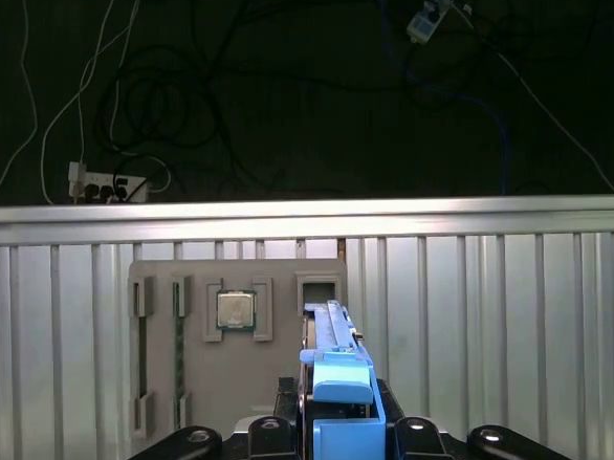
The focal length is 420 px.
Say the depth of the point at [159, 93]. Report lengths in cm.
approx. 124.0 centimeters

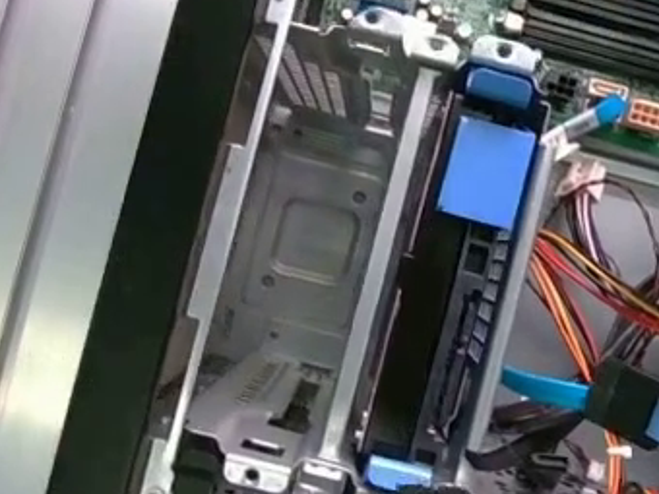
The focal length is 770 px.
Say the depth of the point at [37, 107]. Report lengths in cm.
approx. 37.2 centimeters

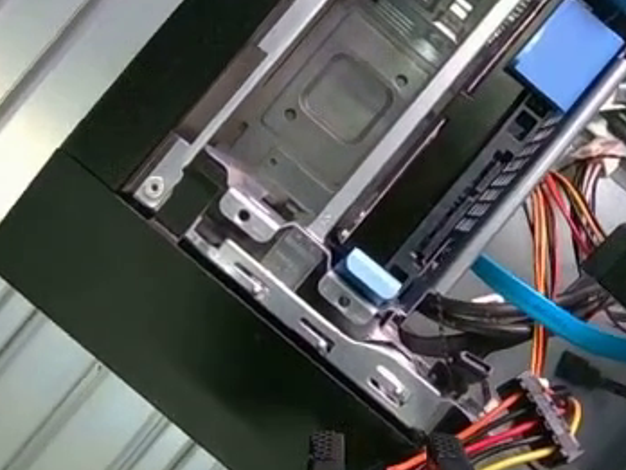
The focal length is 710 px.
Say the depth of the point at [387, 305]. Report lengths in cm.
approx. 20.3 centimeters

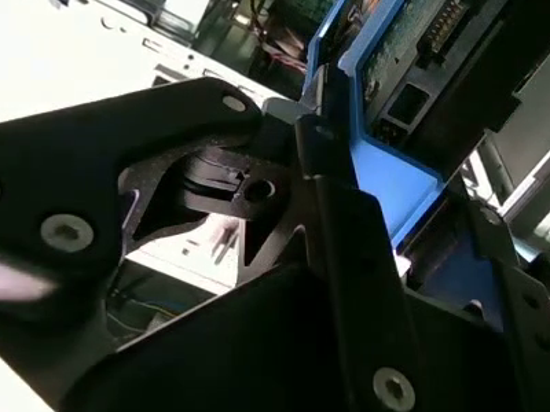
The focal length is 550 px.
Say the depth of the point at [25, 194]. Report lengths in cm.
approx. 7.4 centimeters

